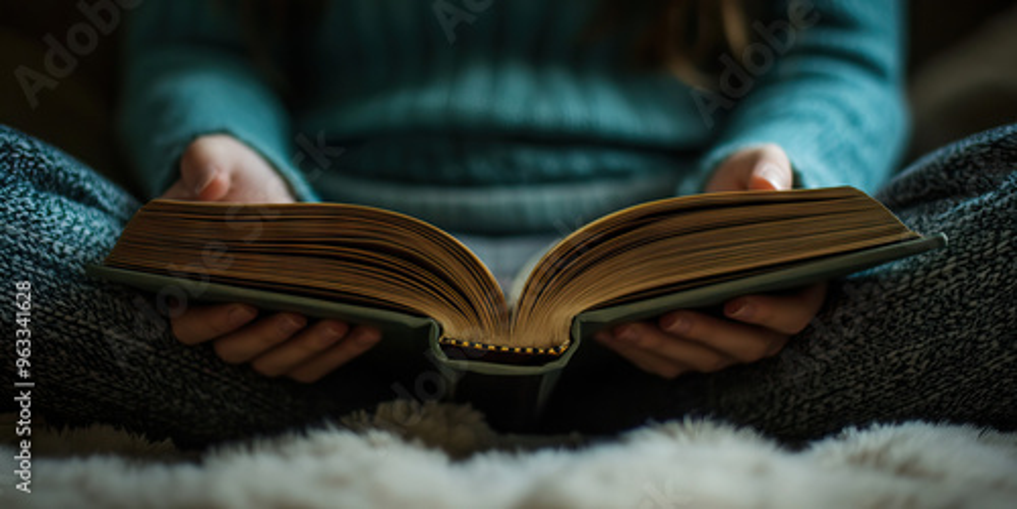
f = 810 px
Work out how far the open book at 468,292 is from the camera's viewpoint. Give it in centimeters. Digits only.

30.3

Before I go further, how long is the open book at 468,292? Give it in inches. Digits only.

12.6

